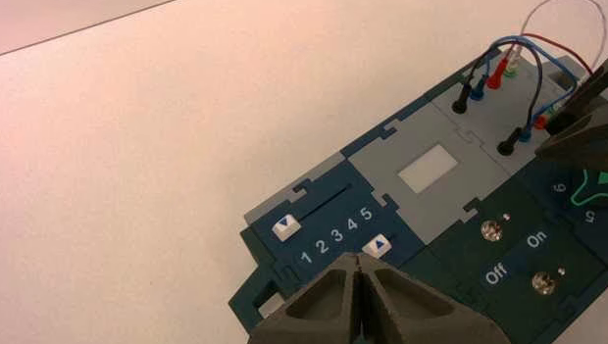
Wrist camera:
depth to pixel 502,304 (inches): 12
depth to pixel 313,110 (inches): 18
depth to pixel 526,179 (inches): 14
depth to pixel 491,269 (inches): 12
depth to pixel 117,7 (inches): 22
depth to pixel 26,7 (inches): 20
